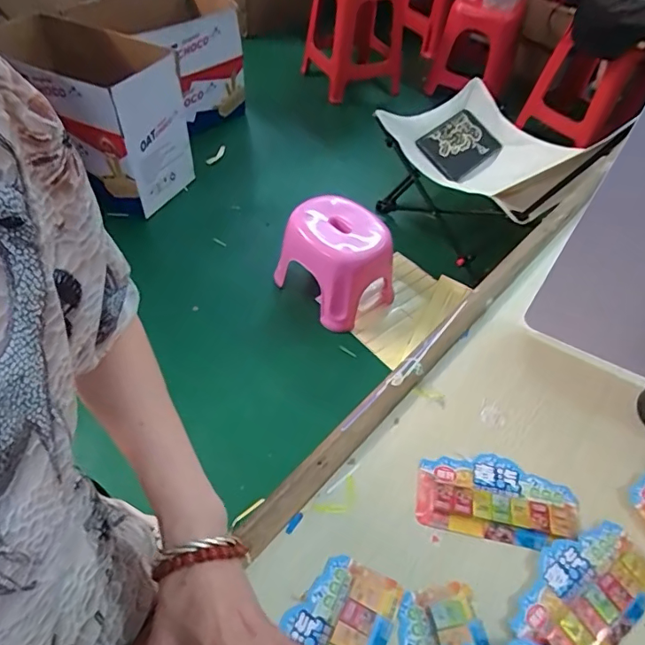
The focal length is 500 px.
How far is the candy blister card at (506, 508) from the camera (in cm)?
46.0
